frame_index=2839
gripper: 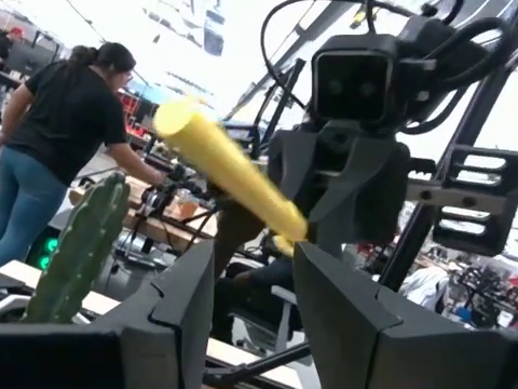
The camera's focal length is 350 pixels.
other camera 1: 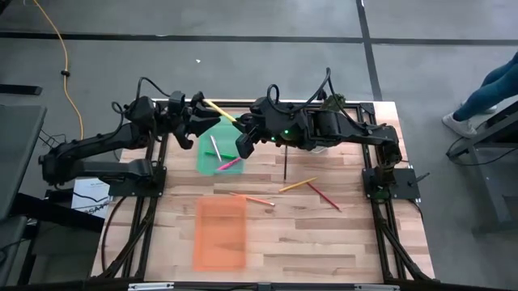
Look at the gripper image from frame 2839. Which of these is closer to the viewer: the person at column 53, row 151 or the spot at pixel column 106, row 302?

spot at pixel column 106, row 302

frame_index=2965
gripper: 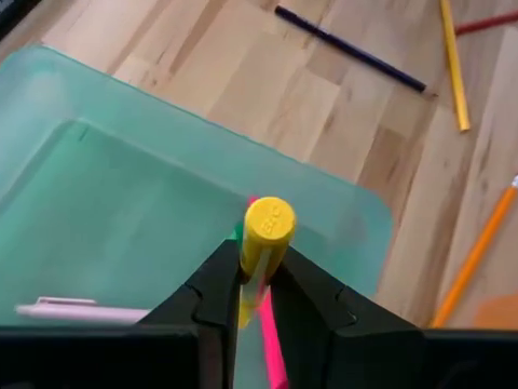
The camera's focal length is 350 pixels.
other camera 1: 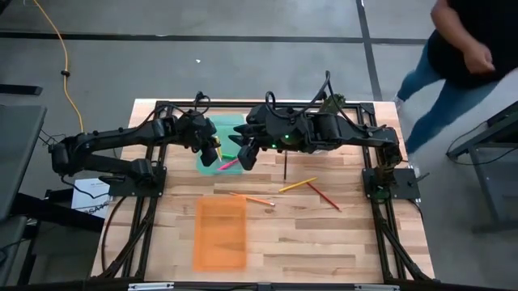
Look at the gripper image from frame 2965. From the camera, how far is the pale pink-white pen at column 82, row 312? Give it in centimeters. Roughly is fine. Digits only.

21

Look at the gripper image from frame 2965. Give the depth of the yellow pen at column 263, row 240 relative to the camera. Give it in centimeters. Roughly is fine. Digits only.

7

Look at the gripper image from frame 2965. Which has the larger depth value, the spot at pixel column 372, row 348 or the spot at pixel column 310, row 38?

spot at pixel column 310, row 38

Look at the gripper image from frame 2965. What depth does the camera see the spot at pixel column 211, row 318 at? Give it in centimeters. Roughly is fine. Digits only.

6

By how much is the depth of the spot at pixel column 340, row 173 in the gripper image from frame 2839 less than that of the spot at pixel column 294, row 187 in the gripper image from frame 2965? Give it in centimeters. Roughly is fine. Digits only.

5

